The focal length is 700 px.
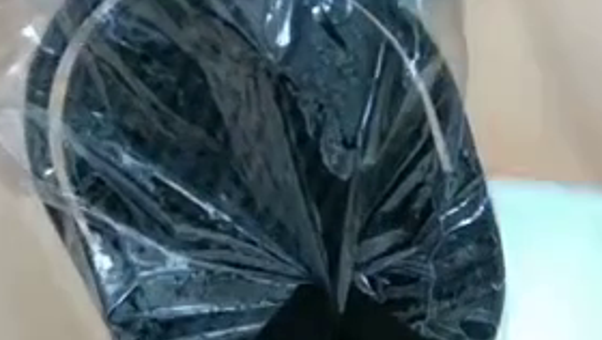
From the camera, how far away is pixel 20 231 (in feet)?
0.928

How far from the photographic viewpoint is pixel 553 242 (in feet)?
0.986

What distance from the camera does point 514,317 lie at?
301 mm

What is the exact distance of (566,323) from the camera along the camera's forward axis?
0.302 metres

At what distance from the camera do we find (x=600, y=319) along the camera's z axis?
304 millimetres

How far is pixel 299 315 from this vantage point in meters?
0.089

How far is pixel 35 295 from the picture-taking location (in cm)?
28.6

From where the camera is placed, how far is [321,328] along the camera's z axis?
0.281 feet

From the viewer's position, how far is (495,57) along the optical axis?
29.5 cm
